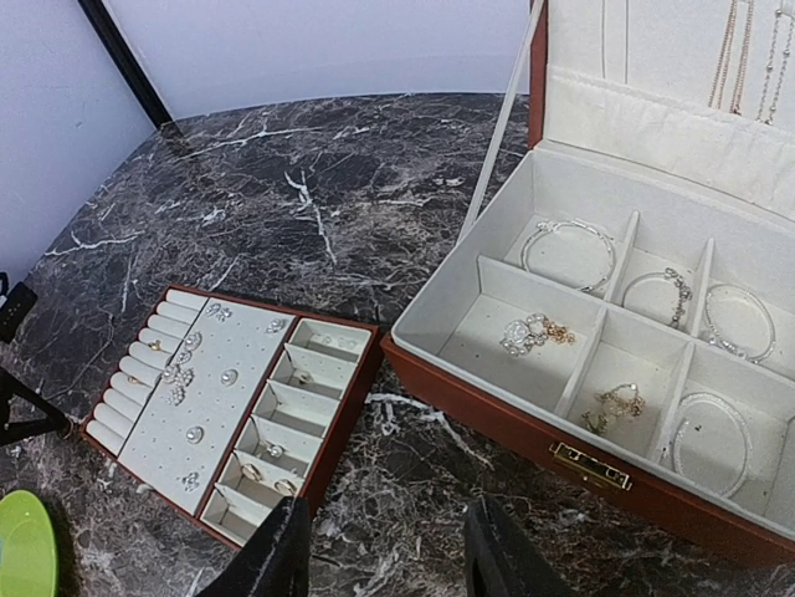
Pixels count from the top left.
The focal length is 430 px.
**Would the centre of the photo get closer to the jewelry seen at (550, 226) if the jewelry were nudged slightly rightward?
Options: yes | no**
no

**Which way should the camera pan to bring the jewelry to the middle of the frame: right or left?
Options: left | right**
right

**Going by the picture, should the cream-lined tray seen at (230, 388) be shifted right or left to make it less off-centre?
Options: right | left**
right

